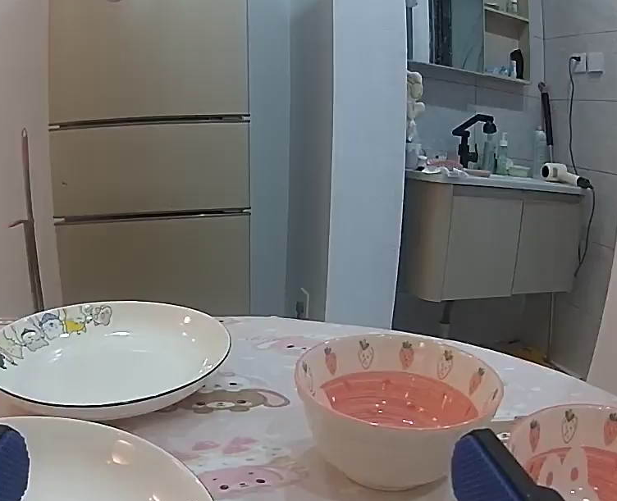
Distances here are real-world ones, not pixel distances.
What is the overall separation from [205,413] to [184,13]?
1.14 m

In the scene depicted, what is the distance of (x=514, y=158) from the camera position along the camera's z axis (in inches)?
83.31

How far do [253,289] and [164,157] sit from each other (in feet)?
2.71

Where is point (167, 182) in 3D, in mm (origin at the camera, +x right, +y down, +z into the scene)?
(-358, -178, 1256)

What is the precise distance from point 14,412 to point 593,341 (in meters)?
2.17

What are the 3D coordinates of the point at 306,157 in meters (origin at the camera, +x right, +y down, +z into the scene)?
(-0.003, -0.309, 1.670)

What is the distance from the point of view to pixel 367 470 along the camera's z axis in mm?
246

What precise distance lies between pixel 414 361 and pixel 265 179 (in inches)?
62.86

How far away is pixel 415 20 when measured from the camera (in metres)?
1.89

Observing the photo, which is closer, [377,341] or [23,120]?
[377,341]

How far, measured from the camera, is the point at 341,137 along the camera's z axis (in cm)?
144.6

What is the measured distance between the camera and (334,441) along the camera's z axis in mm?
249

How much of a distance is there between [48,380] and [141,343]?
10.8 cm

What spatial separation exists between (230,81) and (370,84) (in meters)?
0.43

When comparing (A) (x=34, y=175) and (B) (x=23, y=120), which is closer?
(A) (x=34, y=175)

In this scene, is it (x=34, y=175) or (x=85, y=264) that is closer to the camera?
(x=85, y=264)

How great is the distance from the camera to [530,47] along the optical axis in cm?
204.5

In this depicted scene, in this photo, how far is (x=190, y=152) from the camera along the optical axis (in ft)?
4.12

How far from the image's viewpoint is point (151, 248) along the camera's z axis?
1.27 m

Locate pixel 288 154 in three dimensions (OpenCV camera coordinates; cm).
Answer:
(-7.1, -36.0, 187.3)

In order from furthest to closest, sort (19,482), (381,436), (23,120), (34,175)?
(23,120) → (34,175) → (381,436) → (19,482)

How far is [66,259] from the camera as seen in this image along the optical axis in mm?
1215

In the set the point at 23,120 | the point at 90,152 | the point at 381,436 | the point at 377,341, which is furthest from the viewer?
the point at 23,120
